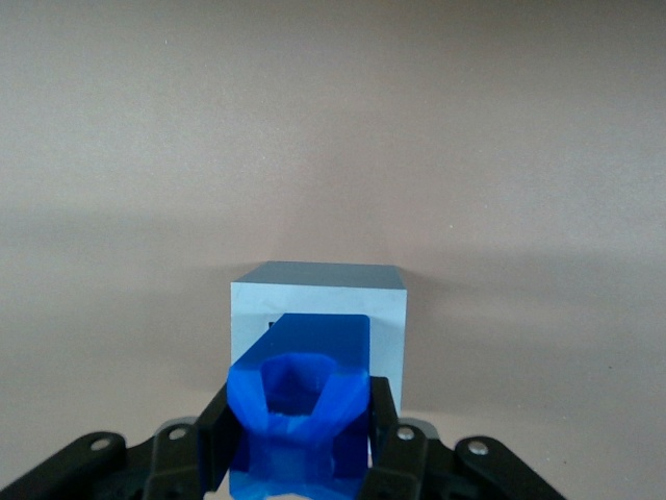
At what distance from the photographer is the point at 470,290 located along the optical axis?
0.276 m

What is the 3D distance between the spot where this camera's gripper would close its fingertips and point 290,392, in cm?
2.2

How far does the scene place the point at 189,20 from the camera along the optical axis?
26.4 cm

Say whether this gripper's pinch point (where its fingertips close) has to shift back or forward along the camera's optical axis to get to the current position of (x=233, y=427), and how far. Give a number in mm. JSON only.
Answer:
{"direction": "back", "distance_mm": 29}

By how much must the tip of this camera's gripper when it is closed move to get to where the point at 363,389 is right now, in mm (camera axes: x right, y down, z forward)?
(18, -11, -33)

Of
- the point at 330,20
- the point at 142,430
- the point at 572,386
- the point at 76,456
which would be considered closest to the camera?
the point at 76,456

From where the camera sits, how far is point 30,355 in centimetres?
30.0

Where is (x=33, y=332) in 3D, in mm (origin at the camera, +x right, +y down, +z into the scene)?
(-228, 62, 297)

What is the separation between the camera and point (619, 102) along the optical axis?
256 mm

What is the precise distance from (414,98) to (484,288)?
0.136 m

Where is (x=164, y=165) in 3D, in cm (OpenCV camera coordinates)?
(-12.0, -5.9, 27.7)

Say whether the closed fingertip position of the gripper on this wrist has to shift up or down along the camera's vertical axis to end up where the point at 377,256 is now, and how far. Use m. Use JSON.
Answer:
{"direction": "up", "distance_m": 0.049}

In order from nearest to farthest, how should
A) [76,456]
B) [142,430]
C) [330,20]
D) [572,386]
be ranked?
[76,456], [330,20], [572,386], [142,430]

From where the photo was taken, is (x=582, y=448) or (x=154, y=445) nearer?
(x=154, y=445)

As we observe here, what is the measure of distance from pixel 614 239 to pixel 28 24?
0.421 m

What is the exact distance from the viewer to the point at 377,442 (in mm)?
115

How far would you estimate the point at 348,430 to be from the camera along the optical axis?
0.121 m

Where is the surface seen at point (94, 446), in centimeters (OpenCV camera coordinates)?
(-5.9, 4.8, 9.7)

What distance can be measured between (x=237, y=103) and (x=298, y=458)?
0.228m

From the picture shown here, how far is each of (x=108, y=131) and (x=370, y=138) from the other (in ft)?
0.595

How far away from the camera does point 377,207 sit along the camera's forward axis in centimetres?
27.2

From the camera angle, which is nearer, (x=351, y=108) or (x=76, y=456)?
(x=76, y=456)

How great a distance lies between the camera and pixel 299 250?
0.279 meters

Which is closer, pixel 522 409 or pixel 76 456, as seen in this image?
pixel 76 456

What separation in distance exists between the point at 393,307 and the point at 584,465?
0.215 meters

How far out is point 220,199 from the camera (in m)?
0.277

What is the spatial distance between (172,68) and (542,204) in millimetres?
265
